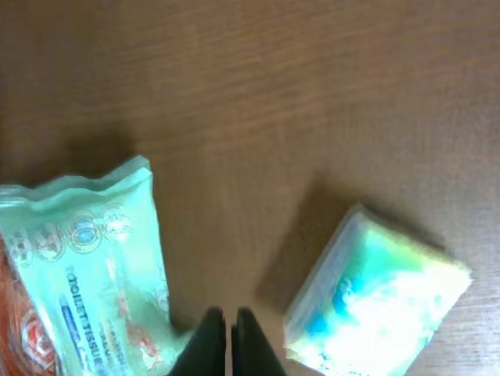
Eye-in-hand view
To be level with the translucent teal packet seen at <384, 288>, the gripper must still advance 4.6 cm.
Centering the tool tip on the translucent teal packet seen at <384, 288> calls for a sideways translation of 6.5 cm right.
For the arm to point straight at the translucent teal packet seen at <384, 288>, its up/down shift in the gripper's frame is 2.4 cm down.
